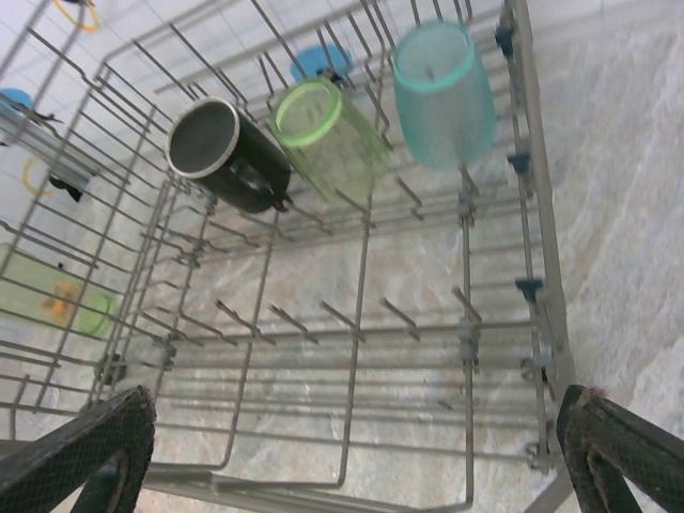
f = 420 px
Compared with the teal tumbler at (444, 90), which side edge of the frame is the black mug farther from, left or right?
right
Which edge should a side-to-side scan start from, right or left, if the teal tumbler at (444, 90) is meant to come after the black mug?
left
